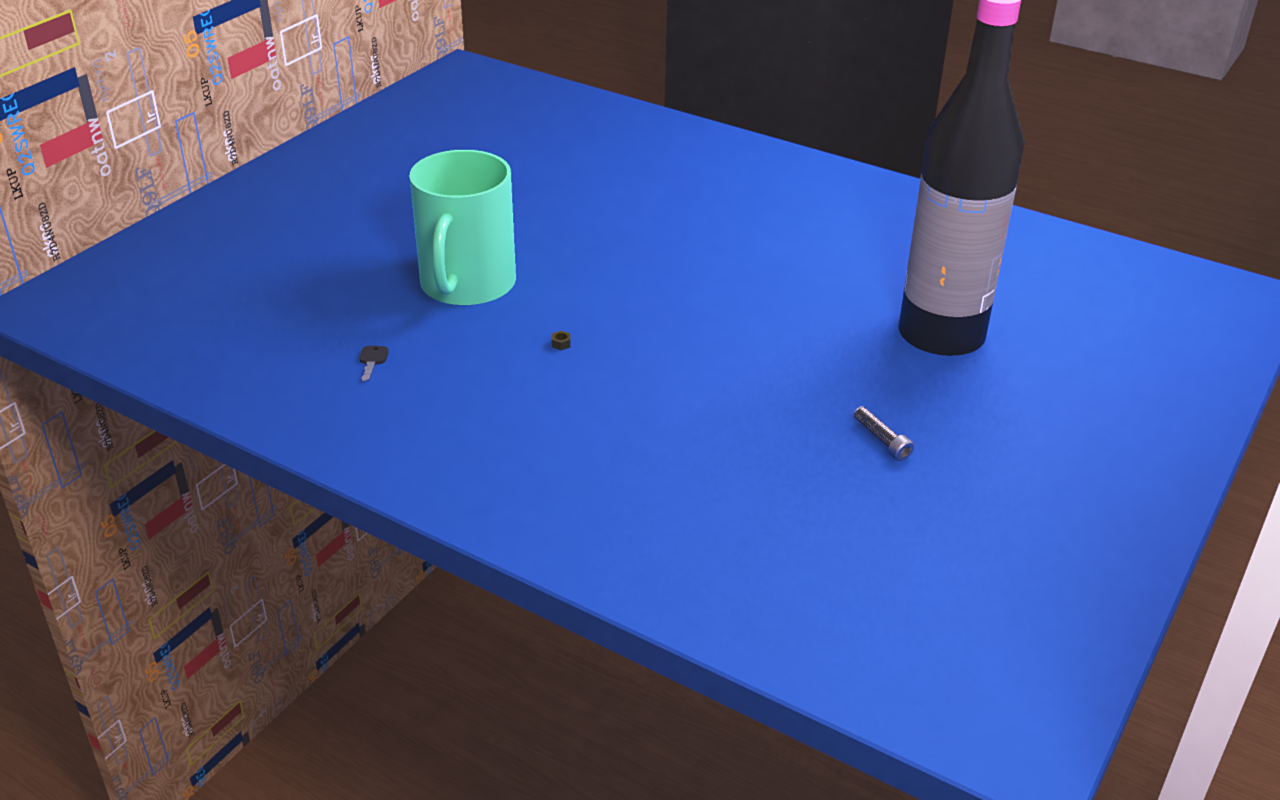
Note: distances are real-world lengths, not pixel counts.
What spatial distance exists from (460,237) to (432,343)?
0.311 feet

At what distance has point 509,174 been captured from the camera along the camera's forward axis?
120.1 cm

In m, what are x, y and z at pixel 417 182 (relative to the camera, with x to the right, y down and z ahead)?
(-0.196, -0.192, 1.217)

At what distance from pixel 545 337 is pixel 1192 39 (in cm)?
282.1

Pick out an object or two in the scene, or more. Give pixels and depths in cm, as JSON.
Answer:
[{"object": "bottle", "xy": [965, 197], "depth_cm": 108.8}, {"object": "bolt", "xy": [885, 434], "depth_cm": 107.1}]

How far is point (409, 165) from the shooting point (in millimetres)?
1441

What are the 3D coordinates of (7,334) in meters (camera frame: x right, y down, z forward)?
(-0.543, -0.056, 1.187)

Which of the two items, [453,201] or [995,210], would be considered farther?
[453,201]

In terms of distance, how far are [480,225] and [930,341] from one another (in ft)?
1.304

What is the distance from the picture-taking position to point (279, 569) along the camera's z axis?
5.659 ft

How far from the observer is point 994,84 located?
105.3cm

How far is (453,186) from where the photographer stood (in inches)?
49.34

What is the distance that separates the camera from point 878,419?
1.084 m

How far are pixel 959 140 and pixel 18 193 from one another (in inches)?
31.80

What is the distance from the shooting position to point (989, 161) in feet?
3.504

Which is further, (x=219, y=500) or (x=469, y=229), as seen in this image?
(x=219, y=500)

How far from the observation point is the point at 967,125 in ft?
3.491

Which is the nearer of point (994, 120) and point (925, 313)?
point (994, 120)
